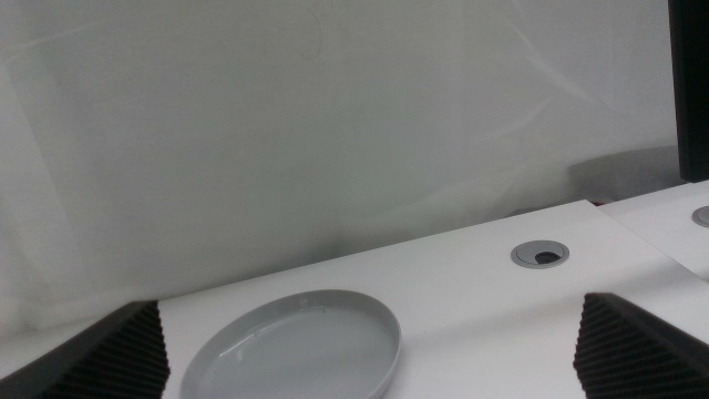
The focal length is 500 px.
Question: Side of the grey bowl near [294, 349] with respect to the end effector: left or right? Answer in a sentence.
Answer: The grey bowl is positioned to the gripper's left.

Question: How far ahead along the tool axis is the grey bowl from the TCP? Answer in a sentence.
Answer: Measured along the approach axis, the fingertips are short of the grey bowl by 28 cm.

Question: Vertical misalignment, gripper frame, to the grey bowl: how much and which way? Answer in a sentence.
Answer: The up/down offset of the grey bowl from the tool axis, in the gripper's own frame, is 22 cm down.

